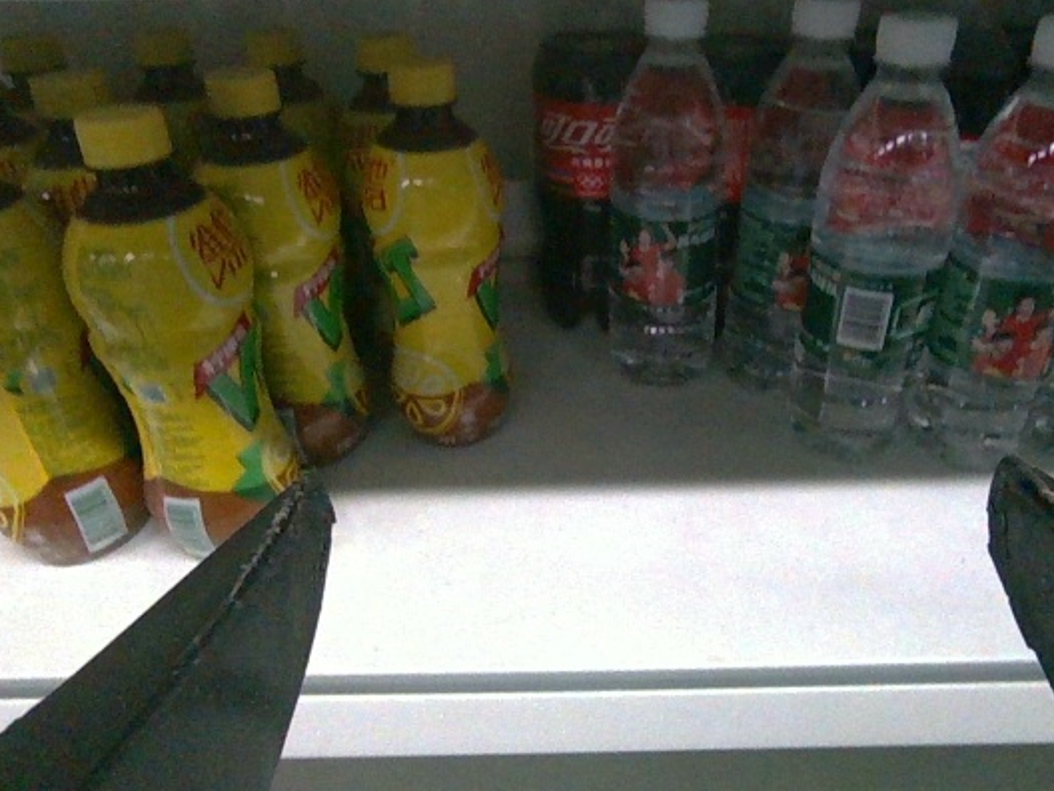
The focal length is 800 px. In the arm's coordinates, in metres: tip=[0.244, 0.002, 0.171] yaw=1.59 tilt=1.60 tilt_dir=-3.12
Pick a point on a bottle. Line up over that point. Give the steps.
Bottle: pixel (811, 92)
Spot straight below the gripper: below the image
Offset right in the image ≈ 0.109 m
Offset up in the image ≈ 0.338 m
Image right, in the arm's axes = (cos(yaw), sin(yaw)) = (cos(1.59), sin(1.59)) = (-0.019, 1.000)
Image up, in the arm's axes = (-sin(yaw), cos(yaw)) = (-1.000, -0.019)
Move = offset right × image right + offset up × image up = 0.109 × (-0.019, 1.000) + 0.338 × (-1.000, -0.019) = (-0.340, 0.103) m
Goal = tip + move = (0.244, 0.002) + (-0.340, 0.103) = (-0.096, 0.105) m
Distance to move = √((-0.340)² + 0.103²) = 0.355 m
Already lined up (within 0.02 m)? 0.355 ≥ 0.02, so no
